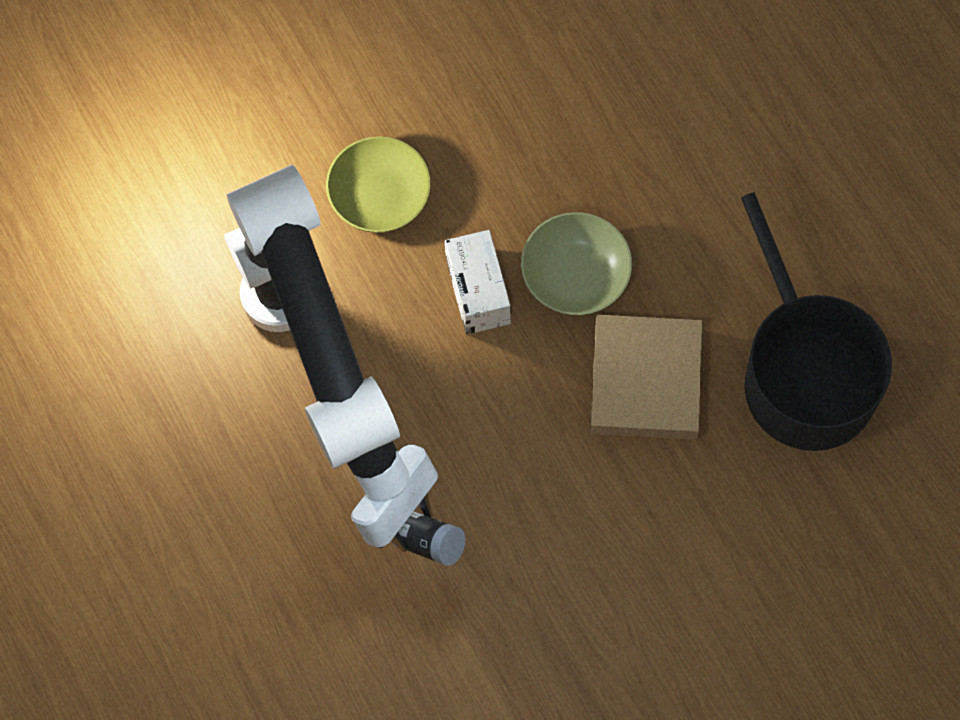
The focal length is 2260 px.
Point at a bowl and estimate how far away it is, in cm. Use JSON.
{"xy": [378, 184], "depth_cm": 340.9}
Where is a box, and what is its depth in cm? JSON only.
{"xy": [477, 282], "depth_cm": 327.6}
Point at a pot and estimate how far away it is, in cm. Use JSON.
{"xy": [812, 361], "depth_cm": 330.5}
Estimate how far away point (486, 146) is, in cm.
343.3
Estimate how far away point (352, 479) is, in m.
3.255
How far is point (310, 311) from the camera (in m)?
2.775
